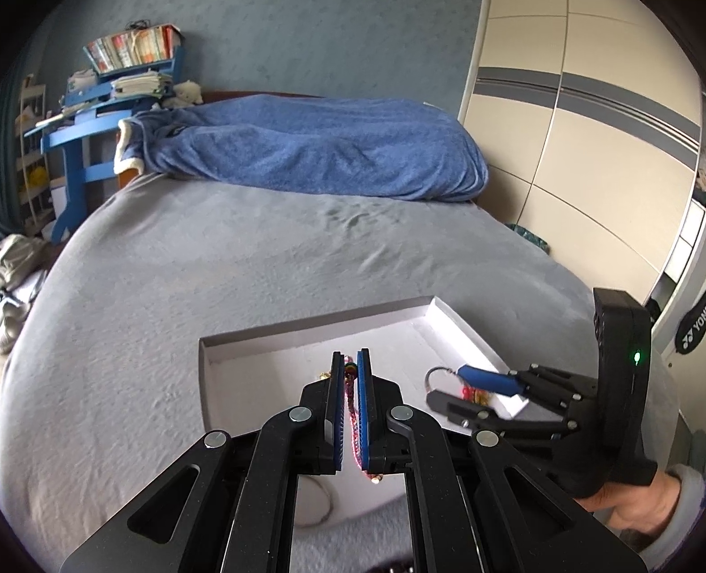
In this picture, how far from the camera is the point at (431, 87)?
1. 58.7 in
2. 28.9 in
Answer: 1
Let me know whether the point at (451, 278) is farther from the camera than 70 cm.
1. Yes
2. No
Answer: 2
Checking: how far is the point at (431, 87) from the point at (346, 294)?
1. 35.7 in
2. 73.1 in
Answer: 2
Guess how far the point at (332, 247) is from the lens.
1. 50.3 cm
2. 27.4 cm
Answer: 1
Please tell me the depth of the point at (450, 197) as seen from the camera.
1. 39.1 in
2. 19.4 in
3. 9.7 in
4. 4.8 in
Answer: 1
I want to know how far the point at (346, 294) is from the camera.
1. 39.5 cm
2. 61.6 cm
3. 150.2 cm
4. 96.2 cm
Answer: 1
